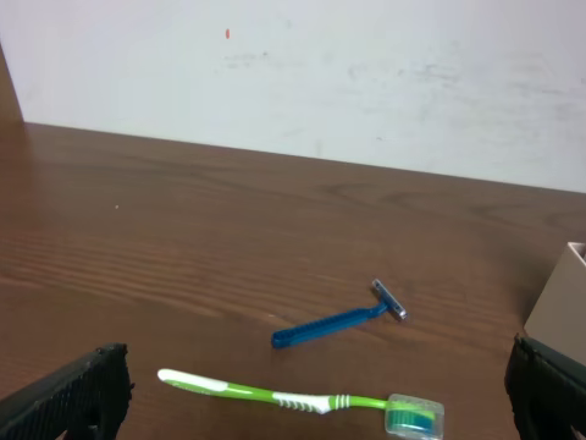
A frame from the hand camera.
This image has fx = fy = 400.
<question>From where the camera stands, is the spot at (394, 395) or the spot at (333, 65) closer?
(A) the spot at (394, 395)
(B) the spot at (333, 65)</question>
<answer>A</answer>
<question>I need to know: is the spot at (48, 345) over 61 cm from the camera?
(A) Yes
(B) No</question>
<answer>B</answer>
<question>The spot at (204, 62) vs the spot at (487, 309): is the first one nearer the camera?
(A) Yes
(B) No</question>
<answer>B</answer>
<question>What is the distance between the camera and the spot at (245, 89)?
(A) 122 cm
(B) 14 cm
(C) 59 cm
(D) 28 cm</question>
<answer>C</answer>
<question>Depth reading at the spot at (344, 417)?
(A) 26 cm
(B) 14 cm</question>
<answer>A</answer>
